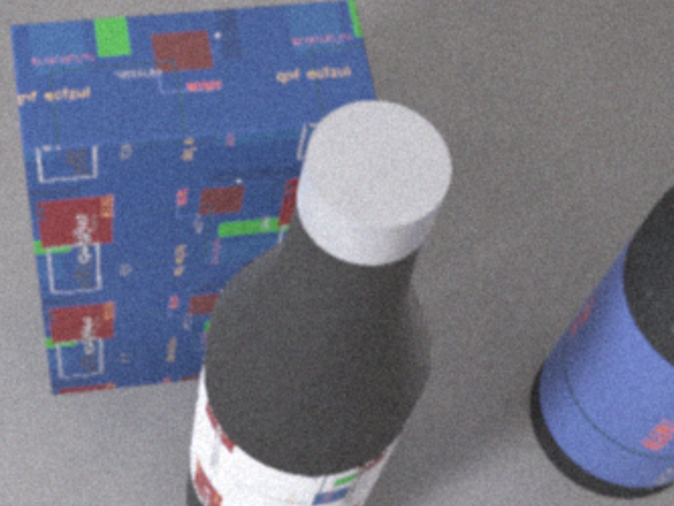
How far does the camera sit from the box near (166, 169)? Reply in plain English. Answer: In this image, the depth of the box near (166, 169) is roughly 371 mm.
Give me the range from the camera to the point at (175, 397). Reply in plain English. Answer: In this image, the depth of the point at (175, 397) is roughly 507 mm.
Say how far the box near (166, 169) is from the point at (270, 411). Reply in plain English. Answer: distance from the box near (166, 169) to the point at (270, 411) is roughly 71 mm
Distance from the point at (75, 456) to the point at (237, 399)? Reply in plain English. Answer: Straight-line distance, the point at (237, 399) to the point at (75, 456): 152 mm.
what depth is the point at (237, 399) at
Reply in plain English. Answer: Seen from the camera, the point at (237, 399) lies at a depth of 359 mm.
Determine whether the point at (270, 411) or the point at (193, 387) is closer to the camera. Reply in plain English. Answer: In this photo, of the point at (270, 411) and the point at (193, 387), the one closer to the camera is the point at (270, 411).
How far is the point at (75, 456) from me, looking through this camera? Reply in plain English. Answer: Along the camera's viewing axis, the point at (75, 456) is 491 mm out.
